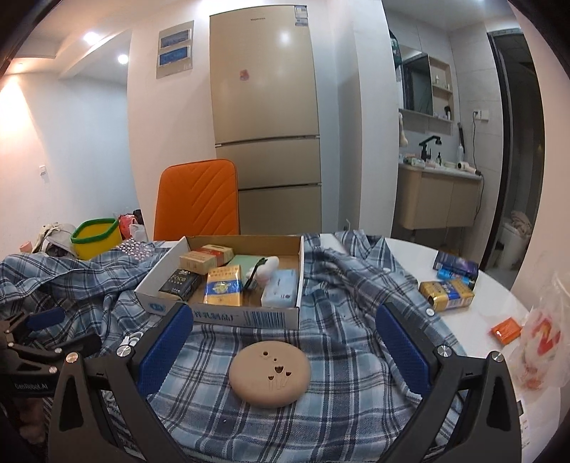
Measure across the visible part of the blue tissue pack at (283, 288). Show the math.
Physical size ~ 4.3 cm
Edges: (265, 287), (296, 289)
Apparent size = sqrt((296 - 265)**2 + (289 - 287)**2) = 31 px
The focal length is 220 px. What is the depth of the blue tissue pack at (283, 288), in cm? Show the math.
Depth = focal length * physical size / apparent size = 220 * 4.3 / 31 = 30.5 cm
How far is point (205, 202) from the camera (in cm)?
68.3
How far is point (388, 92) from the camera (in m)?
0.920
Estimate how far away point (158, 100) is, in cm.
123.6
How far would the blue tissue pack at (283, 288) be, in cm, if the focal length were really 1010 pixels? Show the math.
Depth = focal length * physical size / apparent size = 1010 * 4.3 / 31 = 140.1 cm
